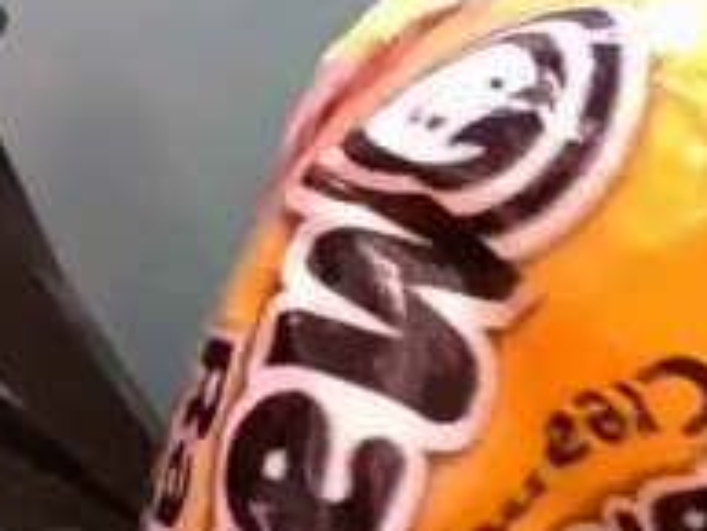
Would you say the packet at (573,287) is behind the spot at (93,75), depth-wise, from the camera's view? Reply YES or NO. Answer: NO.
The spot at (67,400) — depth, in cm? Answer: Roughly 14.5 cm.
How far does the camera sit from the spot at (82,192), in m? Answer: Roughly 0.192 m.
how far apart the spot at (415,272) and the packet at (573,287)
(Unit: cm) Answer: Roughly 1.1 cm.
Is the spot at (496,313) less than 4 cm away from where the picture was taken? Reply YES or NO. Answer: NO.
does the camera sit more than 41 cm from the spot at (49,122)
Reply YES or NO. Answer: NO.
